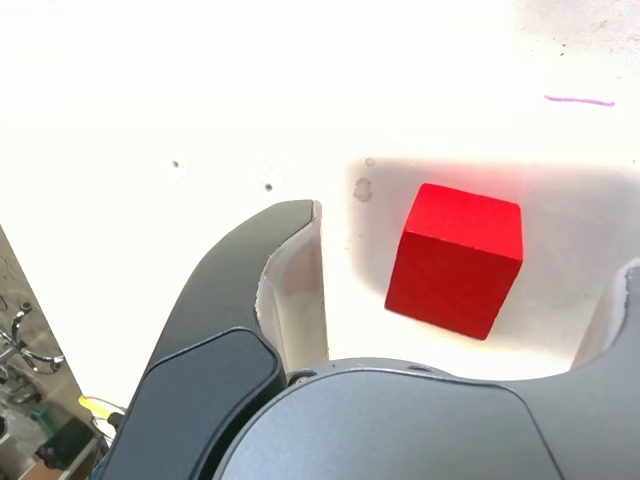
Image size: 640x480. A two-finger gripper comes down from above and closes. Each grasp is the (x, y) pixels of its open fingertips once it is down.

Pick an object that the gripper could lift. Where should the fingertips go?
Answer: [[381, 227], [533, 264]]

